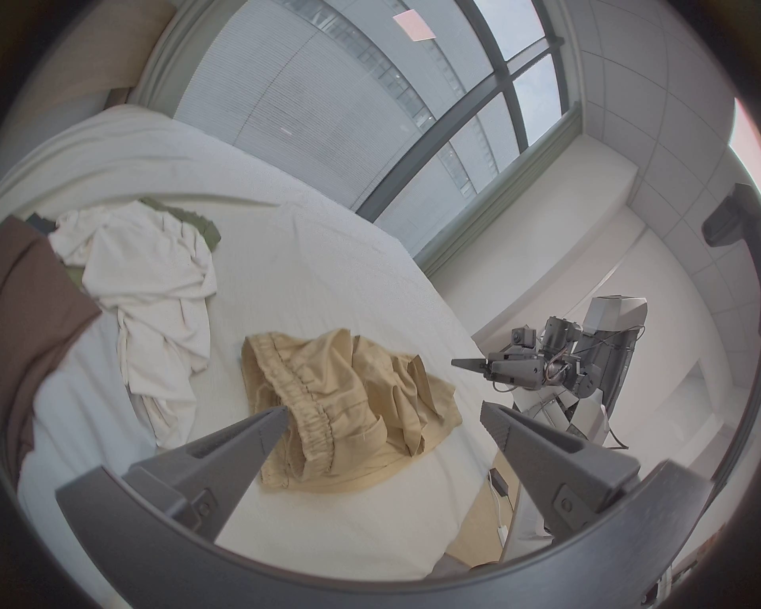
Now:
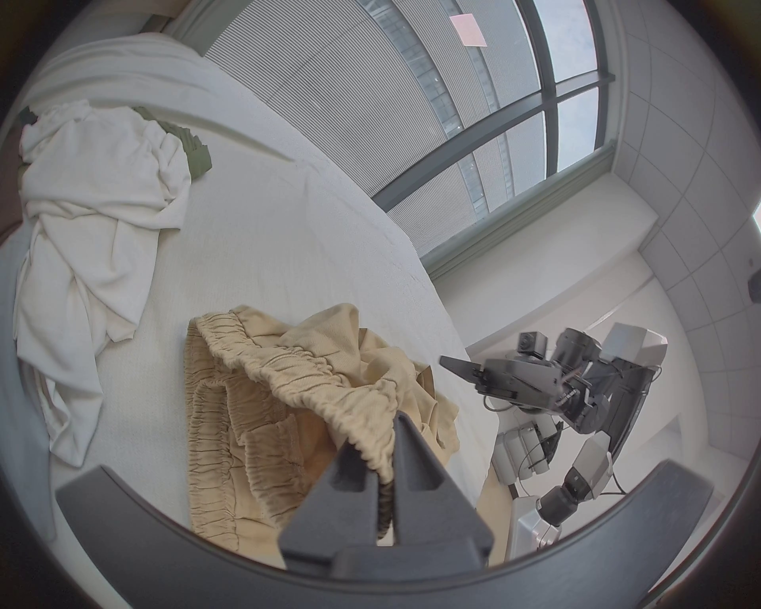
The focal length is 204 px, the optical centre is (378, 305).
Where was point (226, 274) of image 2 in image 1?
[255, 316]
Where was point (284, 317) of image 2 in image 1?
[300, 335]
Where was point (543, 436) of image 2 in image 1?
[566, 406]
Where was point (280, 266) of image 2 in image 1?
[289, 300]
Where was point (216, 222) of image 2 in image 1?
[237, 280]
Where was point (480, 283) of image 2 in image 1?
[479, 266]
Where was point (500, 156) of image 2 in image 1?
[476, 138]
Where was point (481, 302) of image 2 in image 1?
[483, 284]
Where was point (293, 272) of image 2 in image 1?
[300, 303]
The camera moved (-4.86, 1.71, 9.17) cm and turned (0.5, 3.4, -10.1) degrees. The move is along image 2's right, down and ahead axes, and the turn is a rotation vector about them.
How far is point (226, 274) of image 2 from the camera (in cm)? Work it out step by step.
In image 1: (255, 316)
Lens distortion: too large to triangulate
Estimated depth ≈ 17.9 cm
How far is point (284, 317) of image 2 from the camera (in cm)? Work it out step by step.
In image 1: (300, 335)
Lens distortion: small
Without the rotation = (300, 335) rotated by (-0.5, -3.4, 10.1) degrees = (281, 322)
Parallax in y = 322 − 317 = 5 px, too small to triangulate
Estimated depth ≈ 22.0 cm
